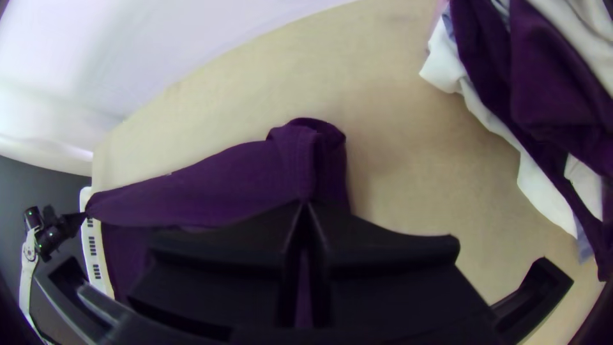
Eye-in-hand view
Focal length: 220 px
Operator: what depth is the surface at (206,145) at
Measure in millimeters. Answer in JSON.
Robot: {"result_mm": 225}
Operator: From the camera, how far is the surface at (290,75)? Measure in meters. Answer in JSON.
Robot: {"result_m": 0.199}
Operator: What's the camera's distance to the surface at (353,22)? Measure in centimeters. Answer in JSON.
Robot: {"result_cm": 18.4}
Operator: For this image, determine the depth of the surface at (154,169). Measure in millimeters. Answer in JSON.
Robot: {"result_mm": 265}
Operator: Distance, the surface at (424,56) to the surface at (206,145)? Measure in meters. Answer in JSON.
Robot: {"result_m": 0.233}
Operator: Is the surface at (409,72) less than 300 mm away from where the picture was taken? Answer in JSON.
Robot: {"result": true}
